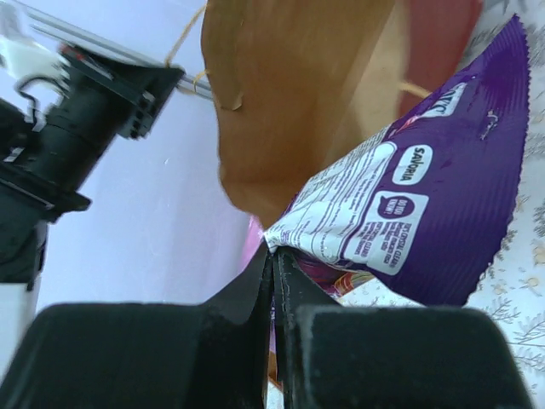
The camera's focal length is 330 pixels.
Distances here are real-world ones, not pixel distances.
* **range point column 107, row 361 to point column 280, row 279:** 72 millimeters.
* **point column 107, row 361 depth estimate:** 31 millimeters.
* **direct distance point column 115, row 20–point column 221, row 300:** 710 millimeters.
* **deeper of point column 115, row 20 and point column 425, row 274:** Point column 115, row 20.
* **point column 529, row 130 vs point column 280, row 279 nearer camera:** Point column 280, row 279.
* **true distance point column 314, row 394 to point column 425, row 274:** 89 millimeters.
